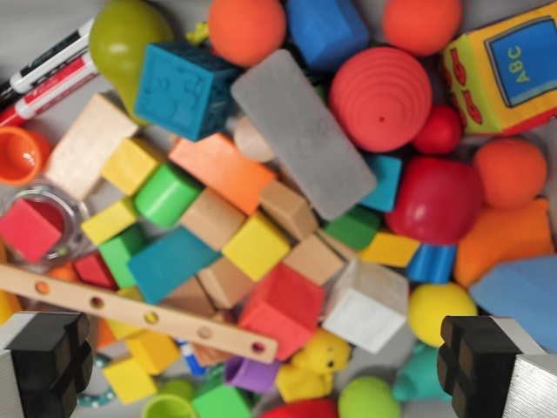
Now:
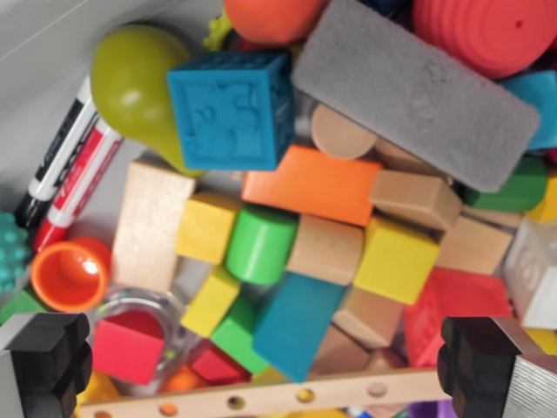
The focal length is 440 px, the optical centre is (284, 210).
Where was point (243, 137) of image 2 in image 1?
[181, 110]
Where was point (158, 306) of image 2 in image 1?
[69, 210]
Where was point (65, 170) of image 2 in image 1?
[45, 77]
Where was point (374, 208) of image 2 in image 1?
[260, 205]
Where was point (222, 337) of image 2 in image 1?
[108, 249]
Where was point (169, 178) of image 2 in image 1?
[119, 117]
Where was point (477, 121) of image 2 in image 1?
[335, 169]
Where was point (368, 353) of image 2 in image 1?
[214, 310]
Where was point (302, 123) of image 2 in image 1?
[233, 122]
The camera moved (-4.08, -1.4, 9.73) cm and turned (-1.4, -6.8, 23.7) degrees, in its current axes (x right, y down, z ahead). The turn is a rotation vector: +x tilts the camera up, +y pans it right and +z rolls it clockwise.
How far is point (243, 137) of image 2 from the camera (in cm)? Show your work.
In image 1: (181, 110)
Lens distortion: small
With the camera's turn undone = (181, 110) rotated by (1.4, 6.8, -23.7) degrees = (200, 140)
Shift in x = 200 - 243 = -43 px
Pixels from centre = 200 - 284 = -84 px
Depth = (focal length * move right - pixels from centre * move ahead) / shift = (440 * (-4.08) - (-84) * 9.73) / (-43) = (-1795.2 - (-817.32)) / (-43) = -977.88 / (-43) = 22.7 cm
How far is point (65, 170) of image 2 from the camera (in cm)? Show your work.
In image 1: (45, 77)
Lens distortion: small
With the camera's turn undone = (45, 77) rotated by (1.4, 6.8, -23.7) degrees = (74, 165)
Shift in x = 74 - 65 = 9 px, too small to triangulate
Estimated depth ~ 30.4 cm
